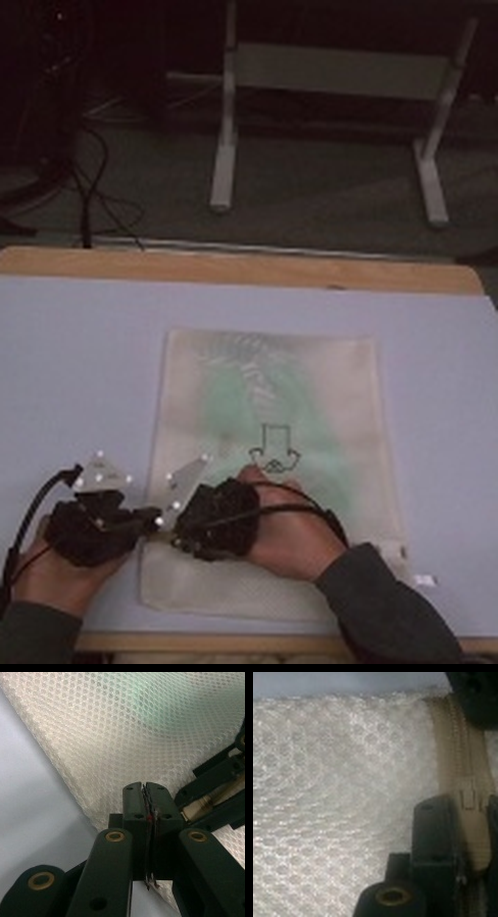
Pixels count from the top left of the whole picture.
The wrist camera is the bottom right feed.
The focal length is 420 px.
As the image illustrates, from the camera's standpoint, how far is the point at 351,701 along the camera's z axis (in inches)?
4.67

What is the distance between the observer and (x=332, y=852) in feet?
0.365

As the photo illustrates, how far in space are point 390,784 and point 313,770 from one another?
2.1cm

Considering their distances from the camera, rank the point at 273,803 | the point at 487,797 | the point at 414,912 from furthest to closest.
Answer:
1. the point at 273,803
2. the point at 487,797
3. the point at 414,912

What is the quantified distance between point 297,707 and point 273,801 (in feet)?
0.087

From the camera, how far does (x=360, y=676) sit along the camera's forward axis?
0.414ft

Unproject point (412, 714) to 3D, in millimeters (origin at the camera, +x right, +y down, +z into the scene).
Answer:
(10, -21, 113)

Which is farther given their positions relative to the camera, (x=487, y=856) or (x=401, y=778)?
(x=401, y=778)

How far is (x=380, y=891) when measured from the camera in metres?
0.071

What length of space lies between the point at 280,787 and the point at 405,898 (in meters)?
0.057

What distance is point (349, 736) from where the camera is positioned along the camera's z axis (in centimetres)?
11.6

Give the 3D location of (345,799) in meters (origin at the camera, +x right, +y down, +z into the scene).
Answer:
(-0.007, 0.001, 0.113)

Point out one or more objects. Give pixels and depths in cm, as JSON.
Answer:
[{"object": "beige zip slider", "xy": [468, 803], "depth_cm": 9.2}, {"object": "beige zip tape", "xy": [462, 743], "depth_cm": 9.7}]

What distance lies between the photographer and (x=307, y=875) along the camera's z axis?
0.110 meters

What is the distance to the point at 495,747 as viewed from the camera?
0.098m

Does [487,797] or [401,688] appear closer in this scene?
[487,797]

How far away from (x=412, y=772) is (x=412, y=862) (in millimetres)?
36

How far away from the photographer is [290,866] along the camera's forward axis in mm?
111
